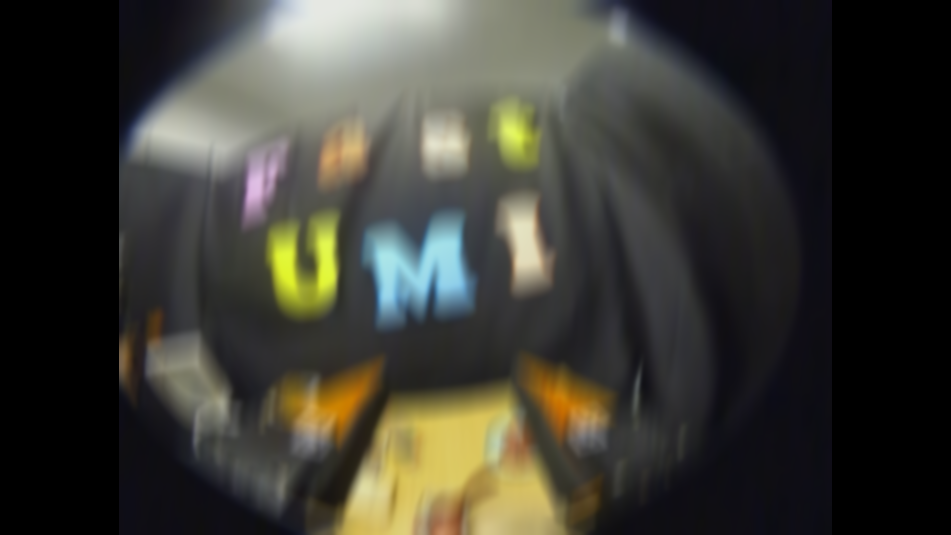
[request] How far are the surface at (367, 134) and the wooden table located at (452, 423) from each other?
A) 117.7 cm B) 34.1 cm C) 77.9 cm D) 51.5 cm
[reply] A
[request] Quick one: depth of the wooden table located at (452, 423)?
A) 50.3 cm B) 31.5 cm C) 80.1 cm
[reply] A
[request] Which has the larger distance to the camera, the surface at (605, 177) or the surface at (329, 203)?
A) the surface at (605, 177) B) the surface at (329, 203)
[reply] A
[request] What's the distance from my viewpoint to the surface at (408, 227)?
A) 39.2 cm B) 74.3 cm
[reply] B
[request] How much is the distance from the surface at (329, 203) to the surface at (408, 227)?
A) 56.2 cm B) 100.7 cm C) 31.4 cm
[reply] C
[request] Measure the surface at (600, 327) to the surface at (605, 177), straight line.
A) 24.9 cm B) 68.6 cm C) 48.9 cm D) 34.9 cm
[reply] B
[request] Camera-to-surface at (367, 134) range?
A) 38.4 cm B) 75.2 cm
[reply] B
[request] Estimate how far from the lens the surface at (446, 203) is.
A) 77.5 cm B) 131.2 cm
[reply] A
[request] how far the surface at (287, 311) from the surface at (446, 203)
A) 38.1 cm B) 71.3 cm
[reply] B
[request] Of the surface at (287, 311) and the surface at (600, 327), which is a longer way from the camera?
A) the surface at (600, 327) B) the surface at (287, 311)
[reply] A
